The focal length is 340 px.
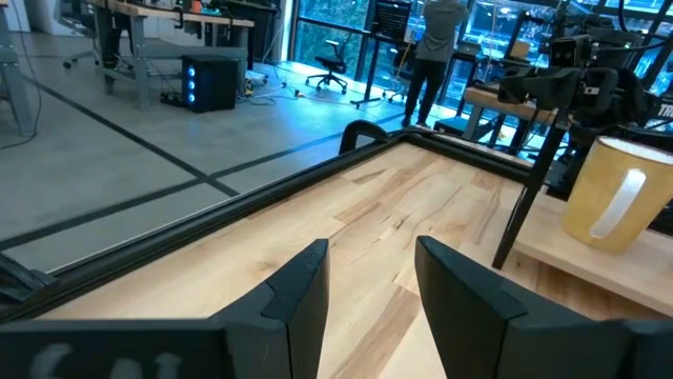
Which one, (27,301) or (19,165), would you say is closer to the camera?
(27,301)

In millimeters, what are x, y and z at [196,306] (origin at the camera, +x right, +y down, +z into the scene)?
(-116, 92, 273)

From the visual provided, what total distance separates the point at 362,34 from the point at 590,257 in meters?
3.76

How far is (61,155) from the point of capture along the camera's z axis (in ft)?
6.41

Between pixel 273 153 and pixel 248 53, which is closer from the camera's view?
pixel 273 153

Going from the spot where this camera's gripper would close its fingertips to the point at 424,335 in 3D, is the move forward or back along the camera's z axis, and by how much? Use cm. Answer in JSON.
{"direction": "forward", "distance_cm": 19.0}

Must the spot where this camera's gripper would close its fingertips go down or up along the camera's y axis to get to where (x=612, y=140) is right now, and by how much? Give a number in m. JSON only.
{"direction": "up", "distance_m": 0.081}

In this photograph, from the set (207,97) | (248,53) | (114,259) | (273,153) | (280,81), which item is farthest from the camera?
(280,81)

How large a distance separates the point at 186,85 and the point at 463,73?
261.0 cm

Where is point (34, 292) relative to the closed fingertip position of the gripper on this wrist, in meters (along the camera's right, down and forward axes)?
(-0.225, 0.050, 0.127)

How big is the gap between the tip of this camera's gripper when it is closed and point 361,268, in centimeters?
26.0

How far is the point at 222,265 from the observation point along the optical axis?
12.66 inches

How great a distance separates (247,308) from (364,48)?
4.21m

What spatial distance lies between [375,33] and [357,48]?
19.58 inches

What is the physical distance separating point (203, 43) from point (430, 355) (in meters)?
3.65

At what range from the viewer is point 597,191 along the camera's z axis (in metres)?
0.39

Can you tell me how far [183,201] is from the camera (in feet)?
5.78

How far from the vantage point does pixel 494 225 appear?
0.52 meters

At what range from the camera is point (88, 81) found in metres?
3.21

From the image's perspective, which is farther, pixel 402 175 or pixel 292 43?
pixel 292 43

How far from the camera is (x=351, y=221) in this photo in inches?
17.52

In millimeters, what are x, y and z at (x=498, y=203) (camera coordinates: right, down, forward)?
(280, 19, 597)

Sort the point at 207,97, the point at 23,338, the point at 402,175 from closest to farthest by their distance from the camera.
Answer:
1. the point at 23,338
2. the point at 402,175
3. the point at 207,97

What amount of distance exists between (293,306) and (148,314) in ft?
0.81

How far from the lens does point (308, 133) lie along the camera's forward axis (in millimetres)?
3022

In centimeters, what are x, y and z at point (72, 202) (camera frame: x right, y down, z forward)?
(-126.6, 4.6, 159.3)

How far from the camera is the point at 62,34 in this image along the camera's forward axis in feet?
13.04
